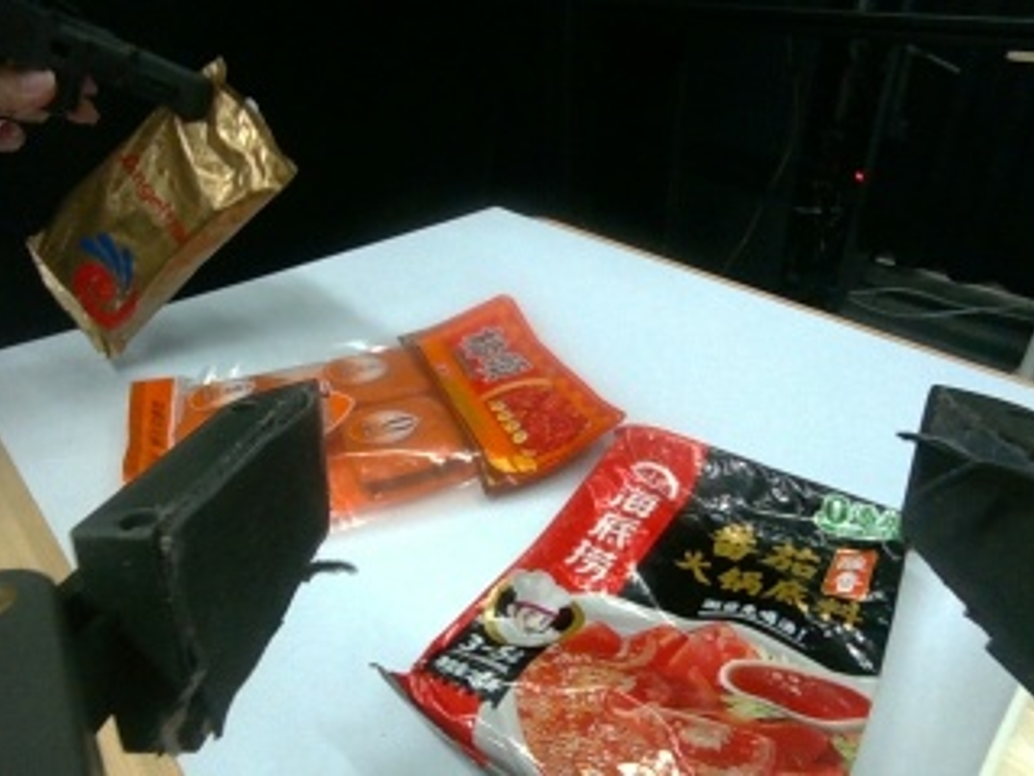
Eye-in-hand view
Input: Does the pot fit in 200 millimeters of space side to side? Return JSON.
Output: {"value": null}
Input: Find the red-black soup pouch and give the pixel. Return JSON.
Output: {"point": [670, 632]}
